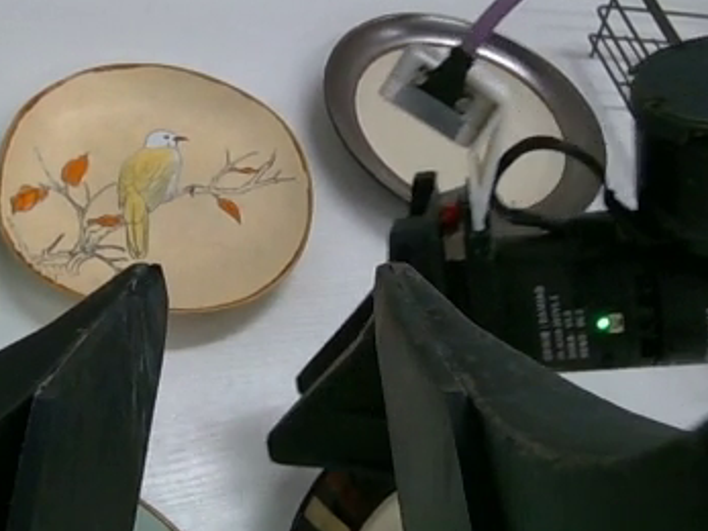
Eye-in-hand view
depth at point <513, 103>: 63.8 centimeters.
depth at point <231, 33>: 61.6 centimeters.
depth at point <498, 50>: 65.8 centimeters.
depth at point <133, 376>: 12.4 centimeters.
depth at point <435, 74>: 30.0 centimeters.
